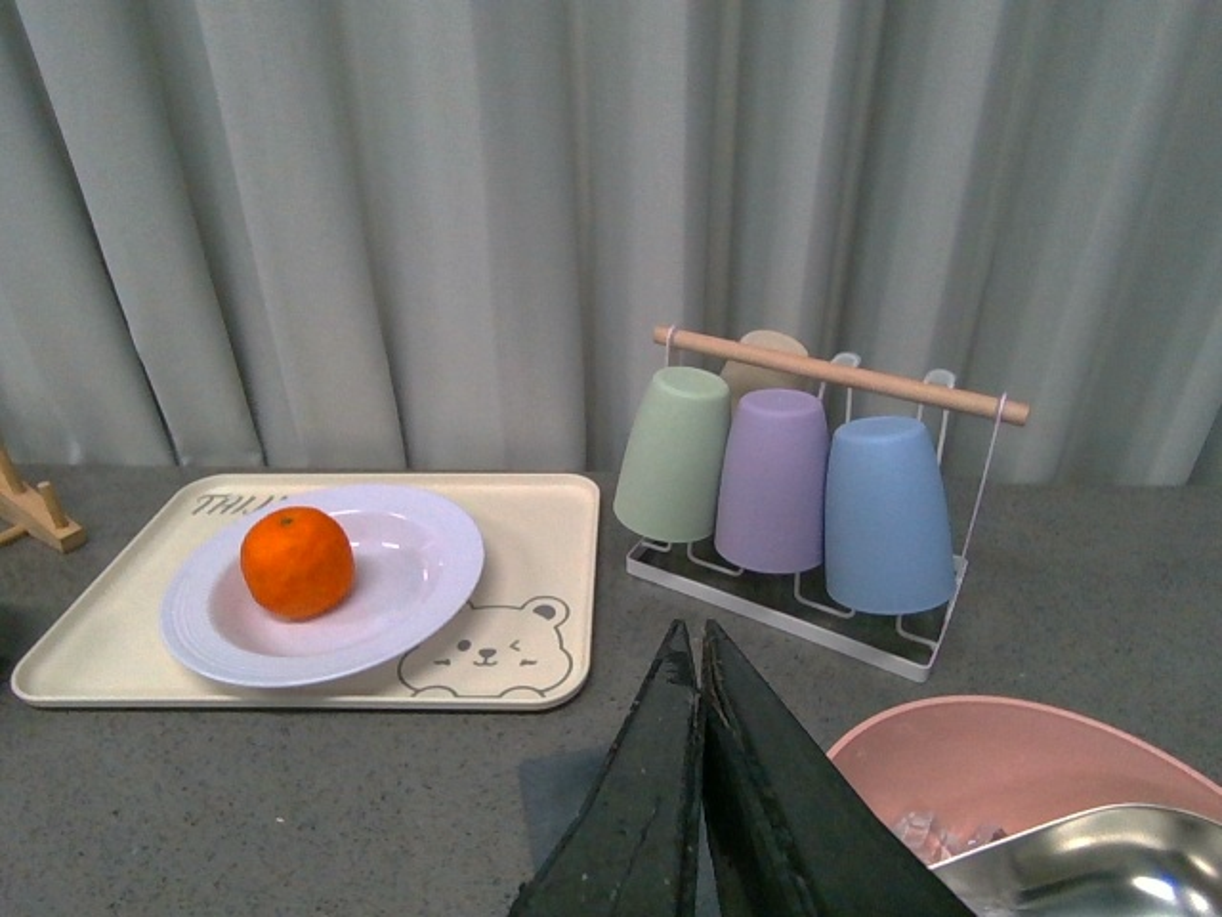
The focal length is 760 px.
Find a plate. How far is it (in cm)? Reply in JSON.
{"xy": [417, 545], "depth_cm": 60.7}
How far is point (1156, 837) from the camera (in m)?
0.29
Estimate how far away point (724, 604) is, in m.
0.56
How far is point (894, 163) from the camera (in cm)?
61.8
